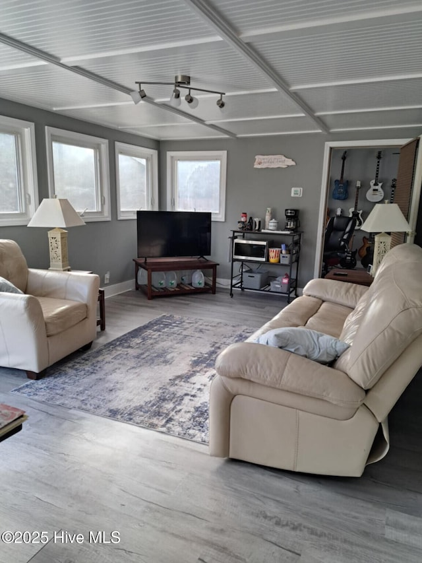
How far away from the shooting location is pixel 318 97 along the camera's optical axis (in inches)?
135

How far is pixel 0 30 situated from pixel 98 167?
2.85 m

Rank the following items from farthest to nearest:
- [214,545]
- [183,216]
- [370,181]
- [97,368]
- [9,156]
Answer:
[370,181], [183,216], [9,156], [97,368], [214,545]

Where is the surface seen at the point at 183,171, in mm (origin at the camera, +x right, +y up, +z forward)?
(-446, 1796, 6289)

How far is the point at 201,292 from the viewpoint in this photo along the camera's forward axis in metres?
5.78

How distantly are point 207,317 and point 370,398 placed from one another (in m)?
2.96

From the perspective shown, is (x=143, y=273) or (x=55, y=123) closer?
(x=55, y=123)

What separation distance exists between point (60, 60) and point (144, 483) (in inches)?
109

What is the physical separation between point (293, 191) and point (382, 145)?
4.13ft

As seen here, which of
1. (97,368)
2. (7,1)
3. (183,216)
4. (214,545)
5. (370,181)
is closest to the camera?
(214,545)

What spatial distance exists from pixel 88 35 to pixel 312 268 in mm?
4209

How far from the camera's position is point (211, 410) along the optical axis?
1.99 metres

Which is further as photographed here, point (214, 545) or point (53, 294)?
point (53, 294)

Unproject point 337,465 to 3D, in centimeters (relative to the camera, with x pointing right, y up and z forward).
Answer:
(60, -88, 185)

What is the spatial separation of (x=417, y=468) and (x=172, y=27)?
2.73m

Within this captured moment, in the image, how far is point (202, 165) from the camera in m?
6.14

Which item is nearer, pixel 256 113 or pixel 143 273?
pixel 256 113

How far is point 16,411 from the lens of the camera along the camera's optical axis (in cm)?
131

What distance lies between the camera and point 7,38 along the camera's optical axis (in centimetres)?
234

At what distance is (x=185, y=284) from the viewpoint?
595 cm

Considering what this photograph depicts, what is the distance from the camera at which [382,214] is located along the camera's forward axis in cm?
356

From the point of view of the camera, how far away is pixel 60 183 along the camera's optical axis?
4586mm

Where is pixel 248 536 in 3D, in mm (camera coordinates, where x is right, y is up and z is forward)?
(153, -1050, 1587)
